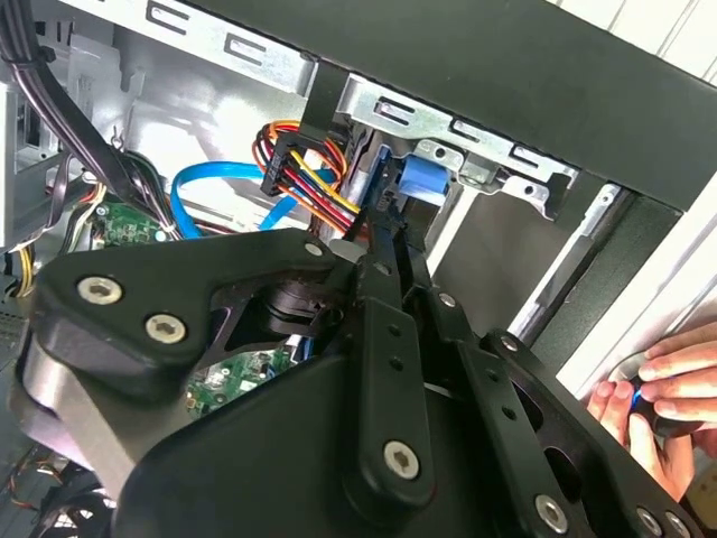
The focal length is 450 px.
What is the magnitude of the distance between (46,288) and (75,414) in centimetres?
2.0

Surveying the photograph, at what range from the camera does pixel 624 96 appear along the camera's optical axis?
0.430 ft

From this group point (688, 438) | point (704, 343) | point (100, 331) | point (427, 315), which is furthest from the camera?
point (688, 438)

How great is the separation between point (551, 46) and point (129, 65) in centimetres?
20.7

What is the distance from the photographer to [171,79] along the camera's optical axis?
11.22 inches

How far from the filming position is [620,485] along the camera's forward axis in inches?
3.24

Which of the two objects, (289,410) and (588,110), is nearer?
(289,410)

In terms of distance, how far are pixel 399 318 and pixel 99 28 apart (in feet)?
0.817

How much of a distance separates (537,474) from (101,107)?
0.856 feet

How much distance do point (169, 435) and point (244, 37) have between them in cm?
10.9

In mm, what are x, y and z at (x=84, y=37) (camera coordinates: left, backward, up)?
(136, -219, 115)

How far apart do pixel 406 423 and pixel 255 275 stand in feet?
0.141

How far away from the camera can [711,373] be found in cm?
34.3

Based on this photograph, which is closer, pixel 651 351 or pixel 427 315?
pixel 427 315

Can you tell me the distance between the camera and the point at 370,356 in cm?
8.0

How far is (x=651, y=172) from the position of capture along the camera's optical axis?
142 mm

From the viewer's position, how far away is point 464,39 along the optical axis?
0.124 m

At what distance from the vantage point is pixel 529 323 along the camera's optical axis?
17.6cm

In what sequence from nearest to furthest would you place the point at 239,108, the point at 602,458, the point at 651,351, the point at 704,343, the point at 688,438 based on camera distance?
the point at 602,458 < the point at 239,108 < the point at 704,343 < the point at 651,351 < the point at 688,438

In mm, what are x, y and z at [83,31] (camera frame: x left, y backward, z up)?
(142, -229, 122)

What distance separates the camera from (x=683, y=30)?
280mm

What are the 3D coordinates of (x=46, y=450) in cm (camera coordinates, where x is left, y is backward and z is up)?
(26.7, -37.9, -15.8)

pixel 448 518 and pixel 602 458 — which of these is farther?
pixel 602 458
